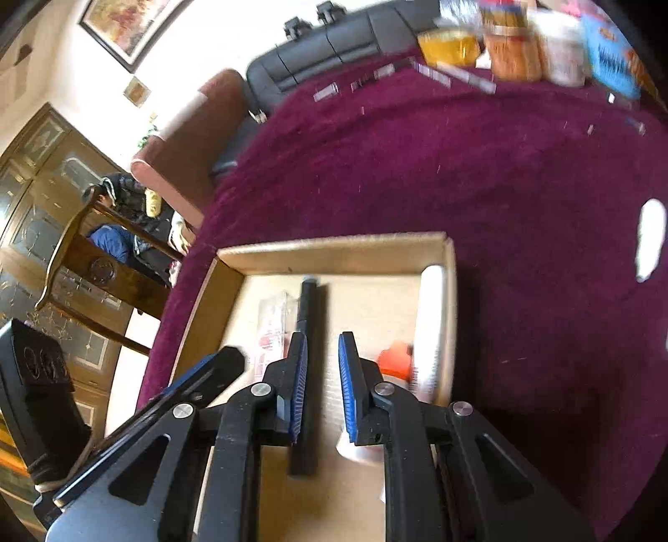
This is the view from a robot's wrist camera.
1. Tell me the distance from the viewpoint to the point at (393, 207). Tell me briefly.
Depth: 206 millimeters.
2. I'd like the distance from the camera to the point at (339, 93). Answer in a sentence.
The depth is 382 millimeters.
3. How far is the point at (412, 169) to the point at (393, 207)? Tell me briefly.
Just about 48 millimeters.
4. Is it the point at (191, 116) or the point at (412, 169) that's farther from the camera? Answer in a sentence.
The point at (191, 116) is further away.
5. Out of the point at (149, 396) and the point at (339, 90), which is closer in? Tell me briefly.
The point at (149, 396), by the look of it.
